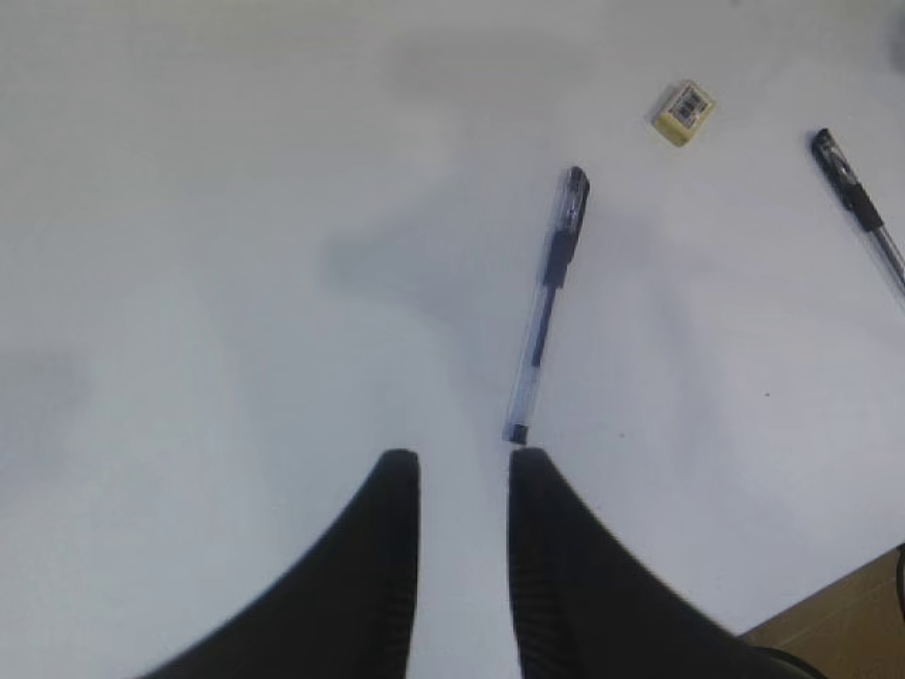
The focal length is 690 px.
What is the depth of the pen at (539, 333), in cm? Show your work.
Physical size ≈ 14.9 cm
Opposite edges: (514, 443), (579, 168)
Apparent size = √((579 − 514)² + (443 − 168)²) = 283 px
Distance from the camera = focal length × physical size / apparent size = 690 × 14.9 / 283 = 36.3 cm
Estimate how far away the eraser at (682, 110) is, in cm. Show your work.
Physical size ≈ 3.5 cm
Opposite edges: (664, 136), (699, 88)
Apparent size = √((699 − 664)² + (136 − 88)²) = 59 px
Distance from the camera = focal length × physical size / apparent size = 690 × 3.5 / 59 = 40.9 cm
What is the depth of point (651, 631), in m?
0.068
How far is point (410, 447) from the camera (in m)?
0.322
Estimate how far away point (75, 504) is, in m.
0.281
